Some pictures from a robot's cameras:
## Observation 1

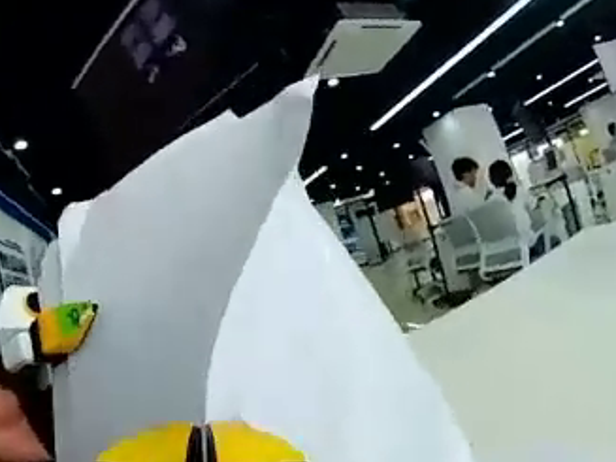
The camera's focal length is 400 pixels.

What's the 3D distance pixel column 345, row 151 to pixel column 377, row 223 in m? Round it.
~1.1 m
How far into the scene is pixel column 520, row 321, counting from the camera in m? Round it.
~0.5 m
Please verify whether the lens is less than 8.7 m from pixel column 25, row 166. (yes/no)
yes
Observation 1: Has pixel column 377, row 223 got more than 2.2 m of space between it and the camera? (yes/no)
yes
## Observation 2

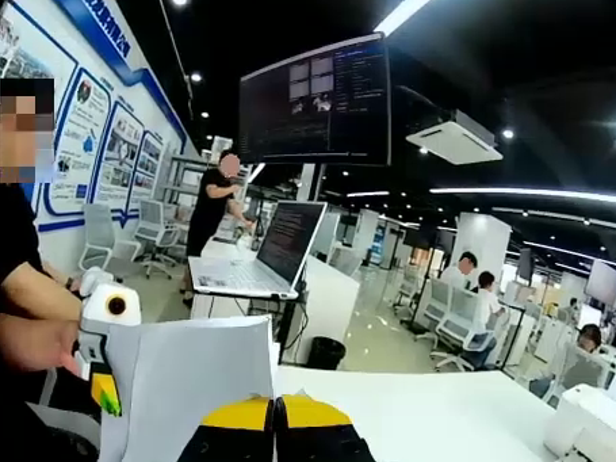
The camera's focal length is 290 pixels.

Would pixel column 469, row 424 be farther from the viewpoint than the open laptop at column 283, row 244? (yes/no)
no
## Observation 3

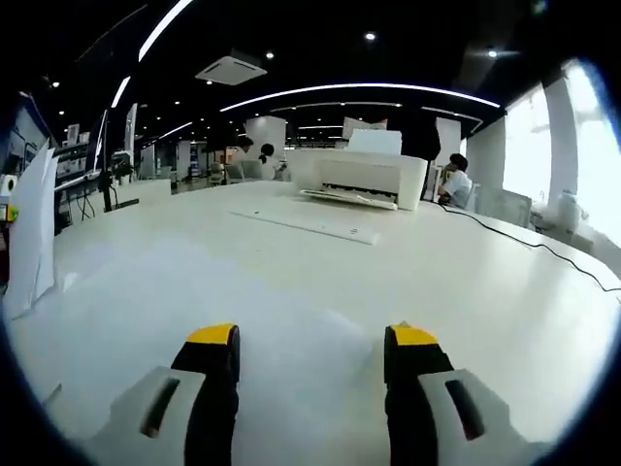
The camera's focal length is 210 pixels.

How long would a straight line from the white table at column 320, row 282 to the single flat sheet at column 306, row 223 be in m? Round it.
~0.2 m
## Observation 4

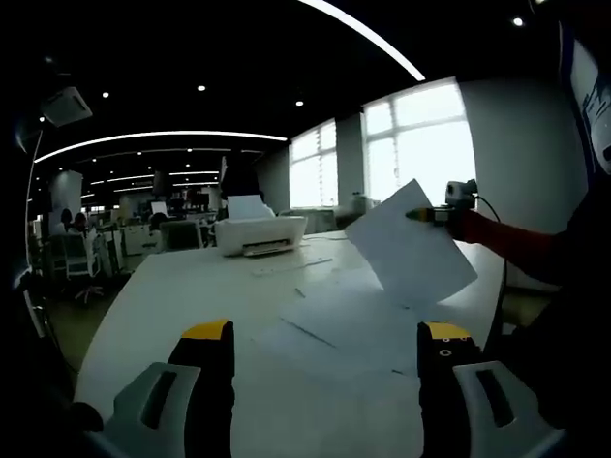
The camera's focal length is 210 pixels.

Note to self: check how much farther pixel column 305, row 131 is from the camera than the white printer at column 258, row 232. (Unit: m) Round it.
~3.1 m
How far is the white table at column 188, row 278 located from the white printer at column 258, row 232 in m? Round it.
~0.4 m
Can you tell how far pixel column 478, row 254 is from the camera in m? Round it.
~0.6 m
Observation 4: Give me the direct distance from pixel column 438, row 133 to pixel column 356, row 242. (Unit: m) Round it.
~2.5 m
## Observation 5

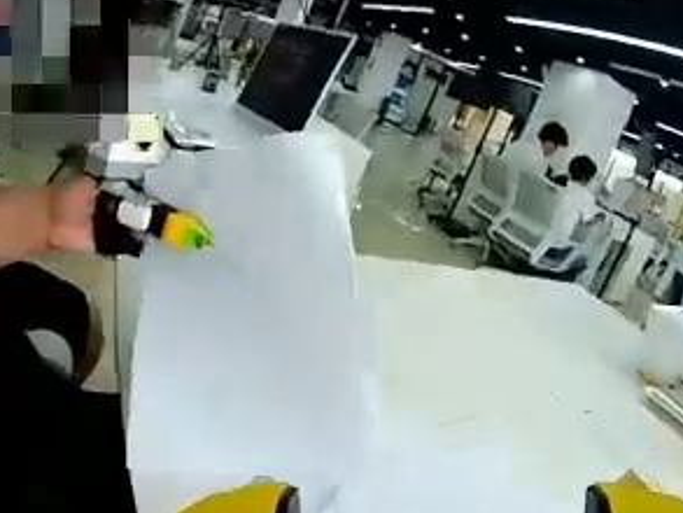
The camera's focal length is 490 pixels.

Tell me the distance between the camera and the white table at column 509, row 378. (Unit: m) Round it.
~0.7 m
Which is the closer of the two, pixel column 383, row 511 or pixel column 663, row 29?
pixel column 383, row 511
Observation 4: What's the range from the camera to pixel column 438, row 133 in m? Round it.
~2.0 m
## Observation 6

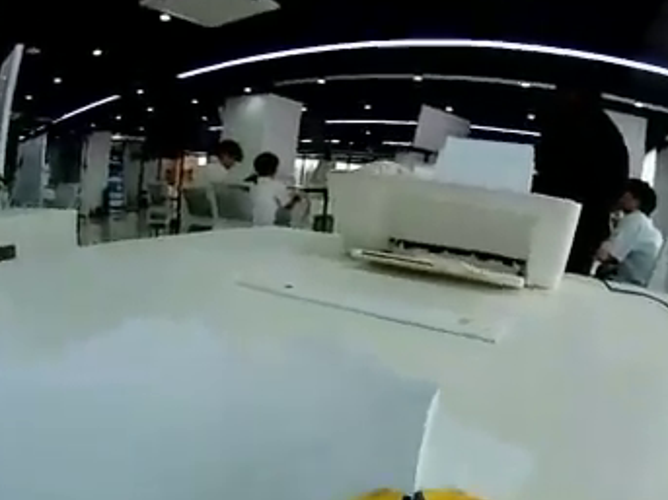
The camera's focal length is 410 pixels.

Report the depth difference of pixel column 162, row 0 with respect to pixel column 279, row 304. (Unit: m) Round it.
~2.4 m
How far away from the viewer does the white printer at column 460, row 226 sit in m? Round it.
~0.7 m
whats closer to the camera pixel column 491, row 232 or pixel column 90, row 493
pixel column 90, row 493
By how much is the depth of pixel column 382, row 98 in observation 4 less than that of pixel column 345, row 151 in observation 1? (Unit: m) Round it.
3.1 m
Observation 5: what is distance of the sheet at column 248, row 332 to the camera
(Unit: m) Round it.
~0.4 m
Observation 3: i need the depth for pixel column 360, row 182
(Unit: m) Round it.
~0.6 m
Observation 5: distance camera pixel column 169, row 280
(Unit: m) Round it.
~0.4 m
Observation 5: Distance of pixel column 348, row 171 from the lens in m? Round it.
~2.3 m
